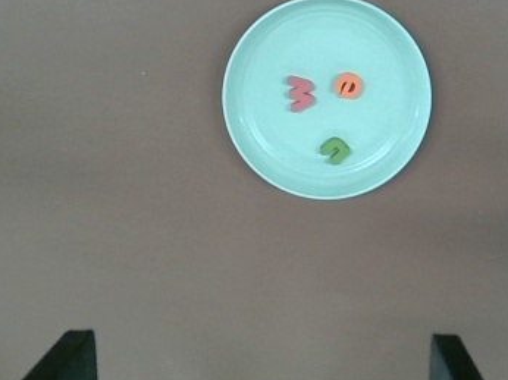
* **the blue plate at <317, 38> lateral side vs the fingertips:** Right
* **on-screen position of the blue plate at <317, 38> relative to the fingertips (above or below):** Above
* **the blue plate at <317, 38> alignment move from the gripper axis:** 2.6 centimeters to the right / 11.2 centimeters up
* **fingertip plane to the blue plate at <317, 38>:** 39.5 centimeters
